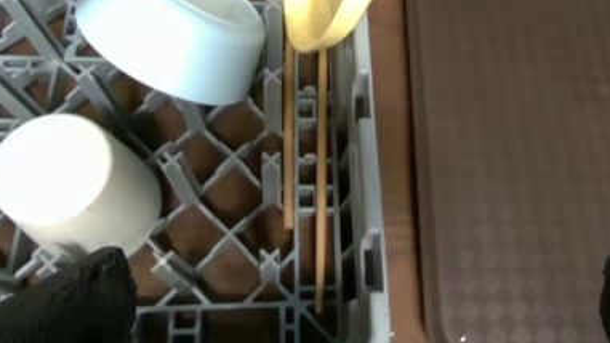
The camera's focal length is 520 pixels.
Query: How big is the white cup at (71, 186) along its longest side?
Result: 0.102 m
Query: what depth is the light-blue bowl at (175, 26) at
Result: 0.291 m
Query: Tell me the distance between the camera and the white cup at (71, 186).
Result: 0.256 m
